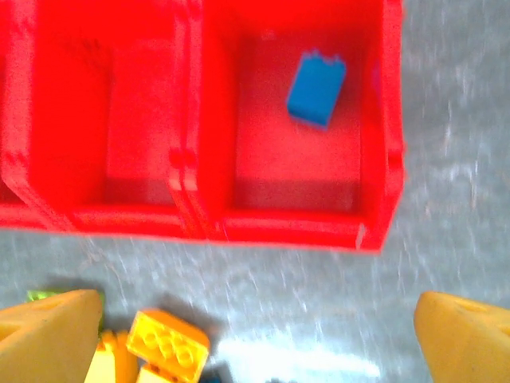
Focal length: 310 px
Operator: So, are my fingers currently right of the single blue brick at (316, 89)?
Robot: No
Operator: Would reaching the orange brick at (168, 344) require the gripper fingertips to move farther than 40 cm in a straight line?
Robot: No
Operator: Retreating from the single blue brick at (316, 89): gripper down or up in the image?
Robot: Down
